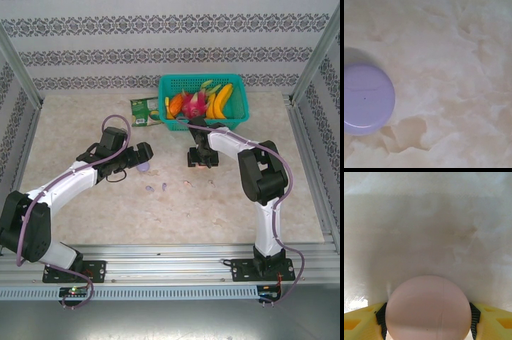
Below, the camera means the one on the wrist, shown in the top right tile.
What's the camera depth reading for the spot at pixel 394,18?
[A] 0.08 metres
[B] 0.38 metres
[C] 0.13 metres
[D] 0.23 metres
D
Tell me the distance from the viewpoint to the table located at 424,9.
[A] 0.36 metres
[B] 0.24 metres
B
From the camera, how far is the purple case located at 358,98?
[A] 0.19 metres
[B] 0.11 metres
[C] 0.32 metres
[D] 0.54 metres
A
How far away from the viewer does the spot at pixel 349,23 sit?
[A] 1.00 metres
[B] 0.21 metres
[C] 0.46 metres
B
